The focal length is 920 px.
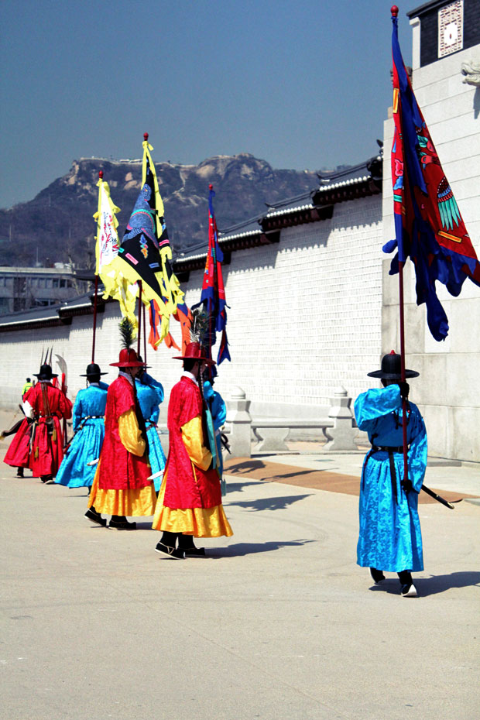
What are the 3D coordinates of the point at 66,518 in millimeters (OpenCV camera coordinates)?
(-1904, 1735, 10125)

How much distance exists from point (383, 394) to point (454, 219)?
83.5 inches

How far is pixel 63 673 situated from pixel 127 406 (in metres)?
4.93

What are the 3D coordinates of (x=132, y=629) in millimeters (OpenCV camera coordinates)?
(-611, 1533, 5266)

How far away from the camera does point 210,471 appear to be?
304 inches

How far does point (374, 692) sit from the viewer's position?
423cm

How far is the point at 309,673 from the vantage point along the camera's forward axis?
4484 millimetres

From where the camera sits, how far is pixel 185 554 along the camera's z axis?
784 cm

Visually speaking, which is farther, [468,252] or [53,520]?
[53,520]

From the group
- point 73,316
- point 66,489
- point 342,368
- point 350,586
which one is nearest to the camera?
point 350,586

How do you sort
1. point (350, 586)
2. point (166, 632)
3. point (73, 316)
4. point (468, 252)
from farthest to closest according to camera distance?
point (73, 316)
point (468, 252)
point (350, 586)
point (166, 632)

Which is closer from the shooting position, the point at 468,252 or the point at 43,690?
the point at 43,690

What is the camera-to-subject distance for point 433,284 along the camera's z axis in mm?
7730

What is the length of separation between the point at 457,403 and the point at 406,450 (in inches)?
381

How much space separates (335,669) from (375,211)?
17.2 m

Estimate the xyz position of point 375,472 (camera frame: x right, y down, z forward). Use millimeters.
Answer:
(985, 821, 6738)

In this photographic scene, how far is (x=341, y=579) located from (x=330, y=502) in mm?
4610

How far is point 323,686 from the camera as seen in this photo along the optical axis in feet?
14.1

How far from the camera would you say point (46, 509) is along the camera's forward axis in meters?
11.0

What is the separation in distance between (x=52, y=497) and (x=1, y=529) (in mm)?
3258

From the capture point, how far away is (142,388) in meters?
9.74

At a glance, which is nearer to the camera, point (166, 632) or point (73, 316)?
point (166, 632)

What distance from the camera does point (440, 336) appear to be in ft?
27.4
